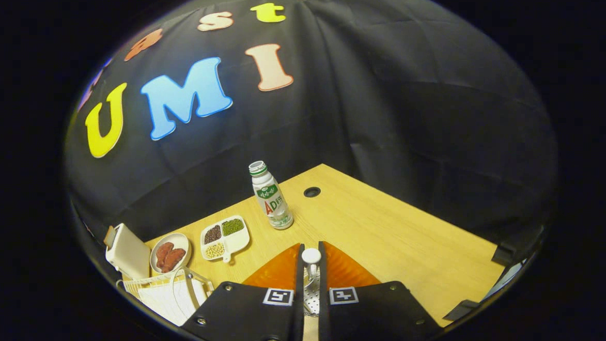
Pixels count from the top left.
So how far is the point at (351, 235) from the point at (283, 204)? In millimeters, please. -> My estimate is 176 mm.
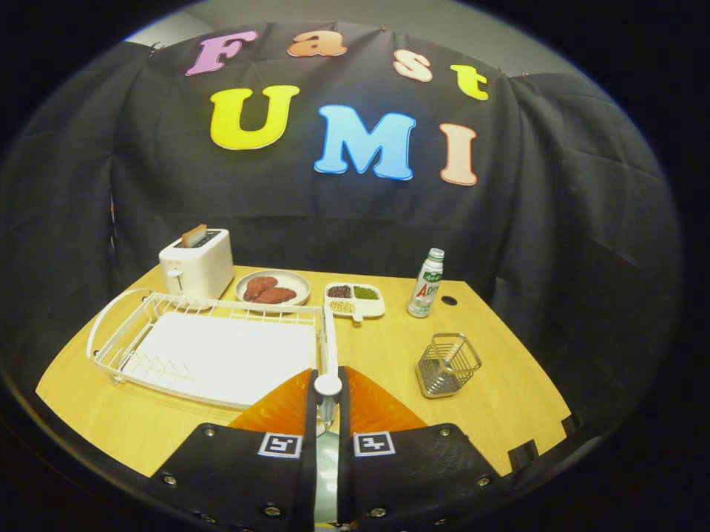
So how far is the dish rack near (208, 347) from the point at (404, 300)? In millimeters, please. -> My estimate is 540 mm.
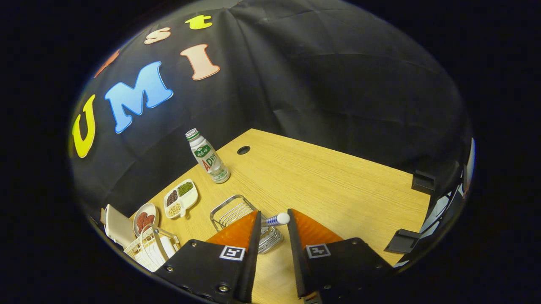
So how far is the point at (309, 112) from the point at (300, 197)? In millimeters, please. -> My estimate is 575 mm.
